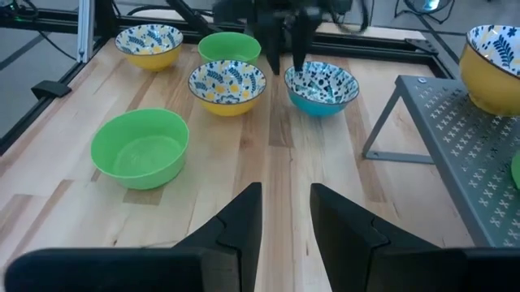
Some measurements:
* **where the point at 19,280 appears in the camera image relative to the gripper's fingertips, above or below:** Below
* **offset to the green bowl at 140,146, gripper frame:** Left: 7.3 inches, down: 2.9 inches, forward: 10.2 inches
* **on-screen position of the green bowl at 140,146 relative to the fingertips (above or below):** Above
